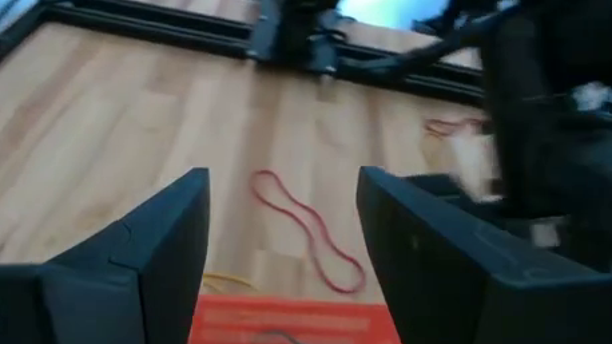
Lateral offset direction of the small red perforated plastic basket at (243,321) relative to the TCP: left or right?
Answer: left
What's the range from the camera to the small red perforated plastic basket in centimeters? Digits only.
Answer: 30.8
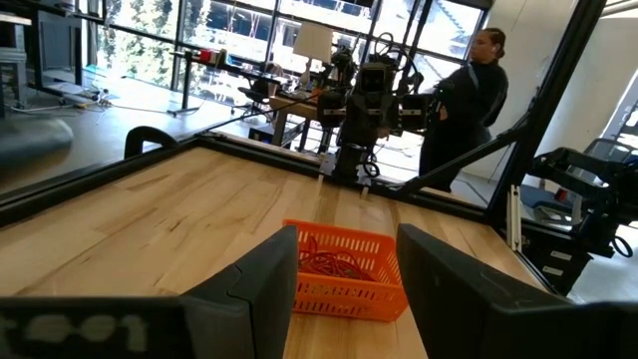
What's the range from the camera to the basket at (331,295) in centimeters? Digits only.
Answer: 33.2
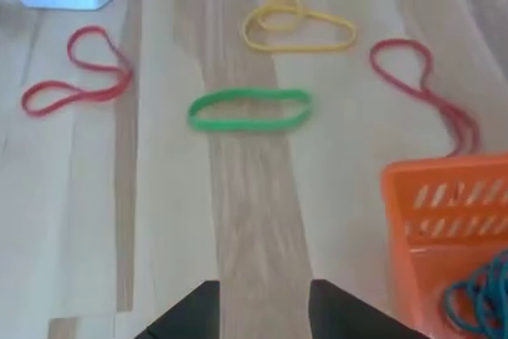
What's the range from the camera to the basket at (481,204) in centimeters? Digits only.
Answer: 16.8
